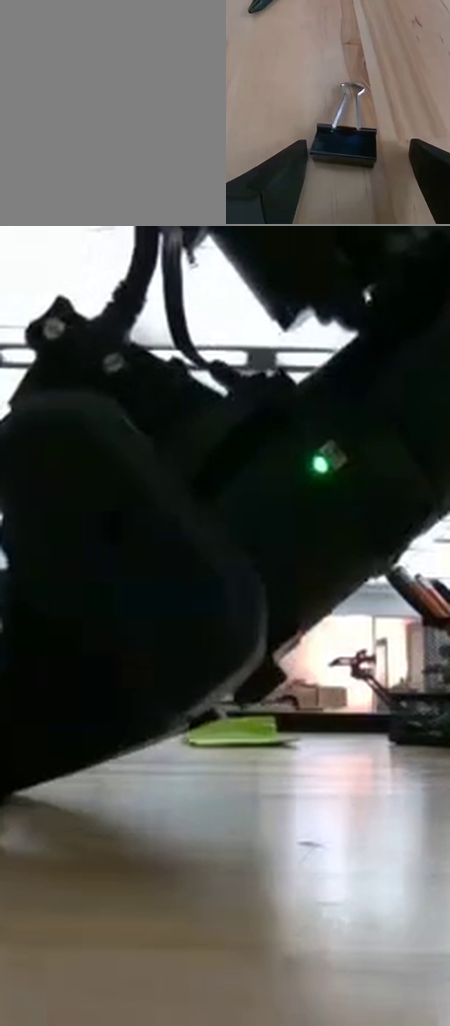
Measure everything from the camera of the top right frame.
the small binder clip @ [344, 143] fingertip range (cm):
1.4
